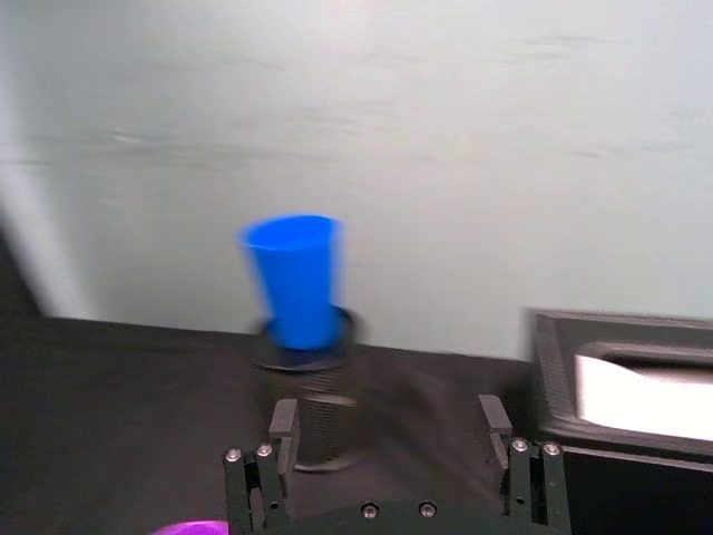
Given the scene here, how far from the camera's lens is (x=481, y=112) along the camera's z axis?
60.8 cm

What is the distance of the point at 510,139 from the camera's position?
615 millimetres

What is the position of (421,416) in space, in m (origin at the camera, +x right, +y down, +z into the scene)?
(0.055, 0.124, 0.368)

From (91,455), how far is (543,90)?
647 mm

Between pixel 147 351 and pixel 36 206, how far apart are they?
59.7 cm

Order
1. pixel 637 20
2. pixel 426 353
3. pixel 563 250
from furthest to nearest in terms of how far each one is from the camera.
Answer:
1. pixel 563 250
2. pixel 637 20
3. pixel 426 353

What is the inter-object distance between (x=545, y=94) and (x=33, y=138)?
872 mm

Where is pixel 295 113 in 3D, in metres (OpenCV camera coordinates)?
(-0.091, -0.237, 0.668)

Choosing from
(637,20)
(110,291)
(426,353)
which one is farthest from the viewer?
(110,291)

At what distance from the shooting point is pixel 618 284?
2.205ft

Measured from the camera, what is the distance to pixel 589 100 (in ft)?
1.878

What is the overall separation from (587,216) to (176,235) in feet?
2.292

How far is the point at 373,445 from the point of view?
34.5 centimetres

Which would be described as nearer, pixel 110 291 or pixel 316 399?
pixel 316 399

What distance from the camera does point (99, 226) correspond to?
0.854 metres

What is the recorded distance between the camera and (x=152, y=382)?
43.4 centimetres

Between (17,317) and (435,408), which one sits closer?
(435,408)

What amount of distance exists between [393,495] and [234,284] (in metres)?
0.608

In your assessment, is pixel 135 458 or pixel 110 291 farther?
pixel 110 291

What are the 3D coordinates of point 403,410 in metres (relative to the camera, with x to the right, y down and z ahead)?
(0.041, 0.122, 0.375)

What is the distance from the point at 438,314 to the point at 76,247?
739 mm

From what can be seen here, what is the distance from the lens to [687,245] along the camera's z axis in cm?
62.5

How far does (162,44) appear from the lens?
26.36 inches
